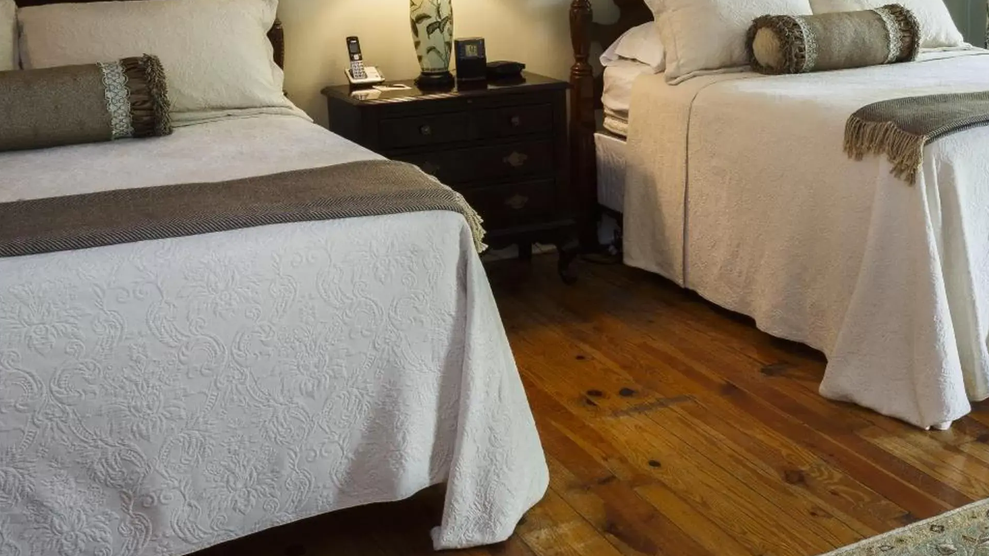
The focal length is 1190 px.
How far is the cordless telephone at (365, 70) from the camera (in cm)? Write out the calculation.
Opposite edges: (347, 36), (377, 85)
Actual size across the line of sight ≈ 19.7 cm
Size in pixels = √((377 - 347)² + (85 - 36)²) = 57 px
Depth = focal length × actual size / size in pixels = 1190 × 19.7 / 57 = 411.3 cm
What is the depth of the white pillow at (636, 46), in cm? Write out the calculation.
Opposite edges: (600, 56), (664, 56)
Actual size across the line of sight ≈ 23.5 cm
Size in pixels = 664 - 600 = 64 px
Depth = focal length × actual size / size in pixels = 1190 × 23.5 / 64 = 437.0 cm
